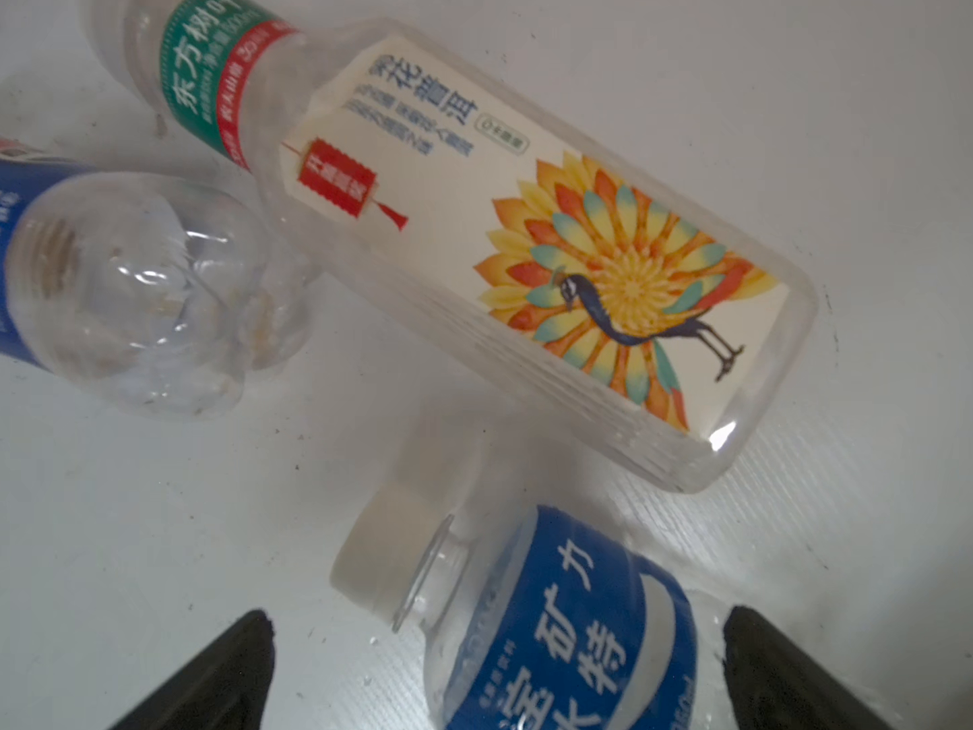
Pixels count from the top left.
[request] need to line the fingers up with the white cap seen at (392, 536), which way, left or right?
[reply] left
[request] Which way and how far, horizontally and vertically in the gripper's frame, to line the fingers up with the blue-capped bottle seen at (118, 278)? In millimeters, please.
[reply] 96 left and 59 up
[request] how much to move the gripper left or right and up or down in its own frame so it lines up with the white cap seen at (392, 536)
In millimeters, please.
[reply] 39 left and 34 down
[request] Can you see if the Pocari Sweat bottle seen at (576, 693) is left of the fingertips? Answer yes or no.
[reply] No.
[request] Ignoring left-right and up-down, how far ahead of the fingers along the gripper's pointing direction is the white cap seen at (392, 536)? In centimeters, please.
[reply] 6.2
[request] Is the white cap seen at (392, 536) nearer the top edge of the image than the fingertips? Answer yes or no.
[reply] Yes.
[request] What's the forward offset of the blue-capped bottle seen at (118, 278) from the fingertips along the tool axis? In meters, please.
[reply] 0.050
